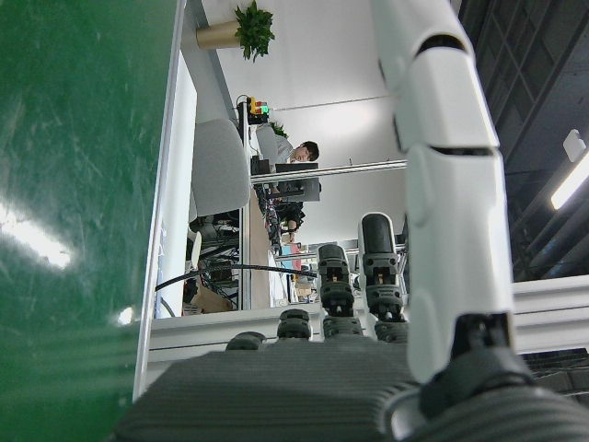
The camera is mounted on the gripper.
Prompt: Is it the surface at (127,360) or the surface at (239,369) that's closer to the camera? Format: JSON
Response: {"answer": "surface at (239,369)"}

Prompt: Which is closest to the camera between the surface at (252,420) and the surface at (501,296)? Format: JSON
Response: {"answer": "surface at (252,420)"}

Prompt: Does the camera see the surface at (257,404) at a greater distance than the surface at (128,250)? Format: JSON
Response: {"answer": false}

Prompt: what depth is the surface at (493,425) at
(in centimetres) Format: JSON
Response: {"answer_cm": 11.5}

